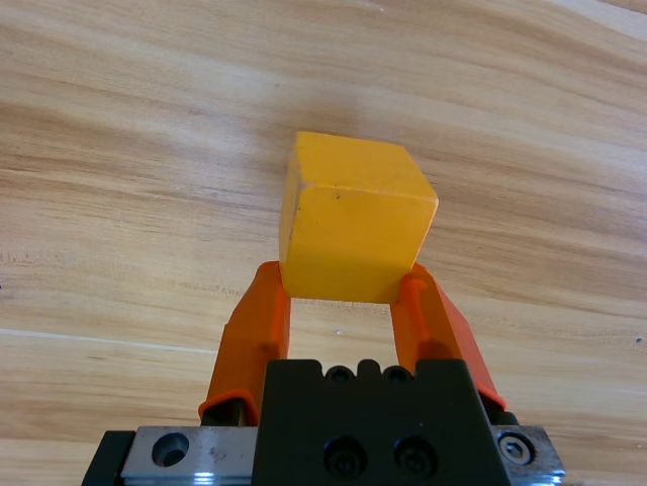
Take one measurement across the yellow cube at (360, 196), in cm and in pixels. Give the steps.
Actual size ≈ 5.4 cm
Edges: (347, 300), (368, 140)
Apparent size = √((368 − 347)² + (300 − 140)²) = 161 px
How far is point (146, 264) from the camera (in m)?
0.21
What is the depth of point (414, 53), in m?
0.18
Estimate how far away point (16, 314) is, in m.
0.22
